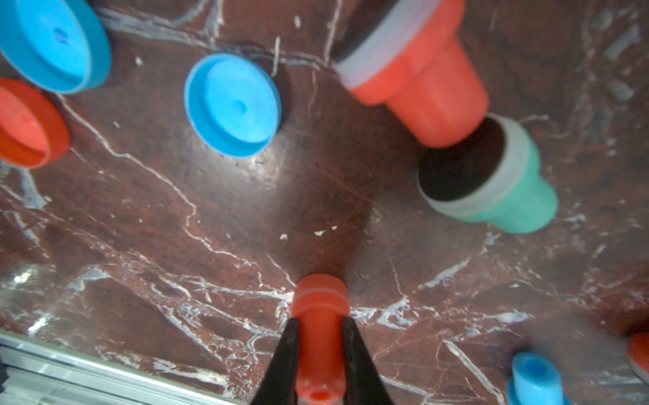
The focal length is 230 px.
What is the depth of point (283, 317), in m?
0.123
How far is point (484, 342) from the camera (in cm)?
12.0
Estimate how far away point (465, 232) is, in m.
0.089
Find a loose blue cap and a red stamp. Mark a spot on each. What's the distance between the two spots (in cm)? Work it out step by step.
Loose blue cap: pixel (232, 105), depth ≈ 7.0 cm
Red stamp: pixel (320, 301), depth ≈ 9.0 cm
Offset across the image ≈ 7.0 cm
Depth offset = 9.0 - 7.0 = 2.0 cm
Distance = √(offset across the image² + depth offset²) = √(7.0² + 2.0²) = 7.3 cm
